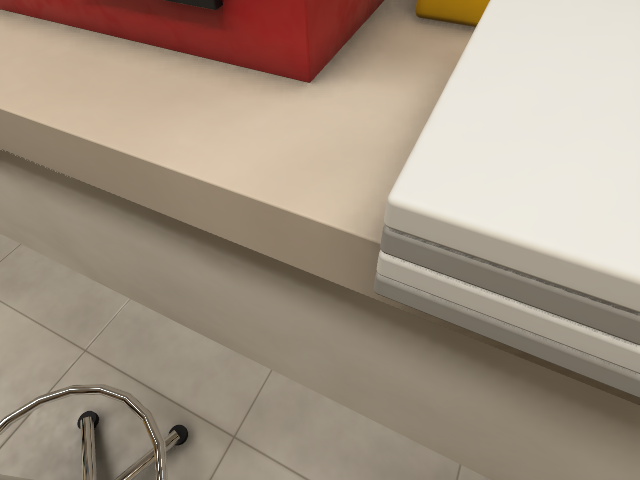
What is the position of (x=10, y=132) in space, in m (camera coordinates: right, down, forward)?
(-0.337, -0.117, 0.413)

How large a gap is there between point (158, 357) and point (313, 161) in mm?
1050

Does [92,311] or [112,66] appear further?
[92,311]

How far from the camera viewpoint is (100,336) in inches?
47.03

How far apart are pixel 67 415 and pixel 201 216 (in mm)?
1048

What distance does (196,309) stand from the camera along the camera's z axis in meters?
0.883

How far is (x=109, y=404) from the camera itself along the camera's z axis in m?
1.069

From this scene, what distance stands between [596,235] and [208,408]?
43.33 inches

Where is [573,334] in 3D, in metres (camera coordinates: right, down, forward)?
(0.120, 0.045, 0.180)

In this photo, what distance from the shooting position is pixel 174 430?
3.258 ft

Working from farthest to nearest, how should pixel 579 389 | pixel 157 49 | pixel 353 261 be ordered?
1. pixel 157 49
2. pixel 579 389
3. pixel 353 261

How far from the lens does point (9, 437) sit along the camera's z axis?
1.026 m

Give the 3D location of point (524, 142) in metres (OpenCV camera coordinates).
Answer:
(0.101, -0.048, 0.187)

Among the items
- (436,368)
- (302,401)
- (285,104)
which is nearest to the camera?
(285,104)

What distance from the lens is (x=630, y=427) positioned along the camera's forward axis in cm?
42.3

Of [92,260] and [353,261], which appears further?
[92,260]

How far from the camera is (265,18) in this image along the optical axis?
355mm

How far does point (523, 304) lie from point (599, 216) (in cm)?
5.1

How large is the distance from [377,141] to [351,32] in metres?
0.190

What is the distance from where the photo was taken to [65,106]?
377 millimetres

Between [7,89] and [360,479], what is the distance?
102.2 centimetres

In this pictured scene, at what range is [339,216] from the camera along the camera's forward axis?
27.8cm
